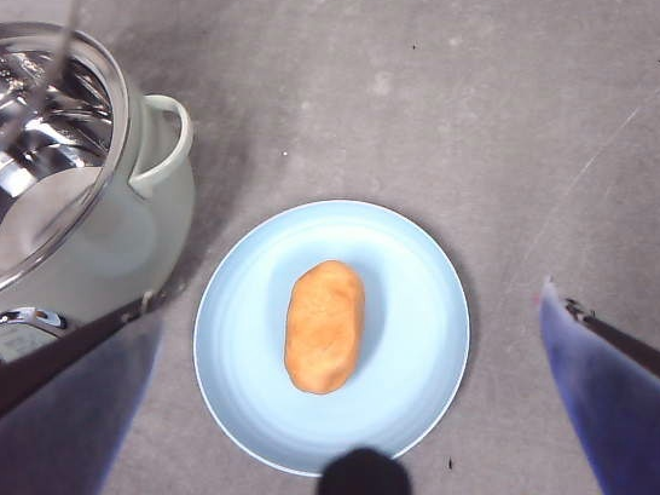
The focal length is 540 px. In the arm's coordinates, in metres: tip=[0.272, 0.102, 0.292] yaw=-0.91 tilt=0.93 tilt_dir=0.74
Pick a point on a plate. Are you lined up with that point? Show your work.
Plate: at (400, 389)
Going straight down, the gripper lands at: (391, 457)
Error right in the image ≈ 0.007 m
Error up in the image ≈ 0.044 m
Image right, in the arm's axes = (cos(yaw), sin(yaw)) = (cos(-0.91), sin(-0.91)) = (0.614, -0.790)
Image up, in the arm's axes = (-sin(yaw), cos(yaw)) = (0.790, 0.614)
Move = error right × image right + error up × image up = 0.007 × (0.614, -0.790) + 0.044 × (0.790, 0.614) = (0.039, 0.021) m
New position = tip + move = (0.272, 0.102) + (0.039, 0.021) = (0.311, 0.123) m
Distance to move = √(0.039² + 0.021²) = 0.044 m
Lined up (within 0.02 m)? 0.044 ≥ 0.02, so no
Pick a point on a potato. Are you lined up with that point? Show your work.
Potato: at (325, 314)
Going straight down, the gripper lands at: (391, 457)
Error right in the image ≈ -0.039 m
Error up in the image ≈ 0.080 m
Image right, in the arm's axes = (cos(yaw), sin(yaw)) = (cos(-0.91), sin(-0.91)) = (0.614, -0.790)
Image up, in the arm's axes = (-sin(yaw), cos(yaw)) = (0.790, 0.614)
Move = error right × image right + error up × image up = -0.039 × (0.614, -0.790) + 0.080 × (0.790, 0.614) = (0.039, 0.080) m
New position = tip + move = (0.272, 0.102) + (0.039, 0.080) = (0.311, 0.182) m
Distance to move = √(0.039² + 0.080²) = 0.089 m
Lined up (within 0.02 m)? 0.089 ≥ 0.02, so no
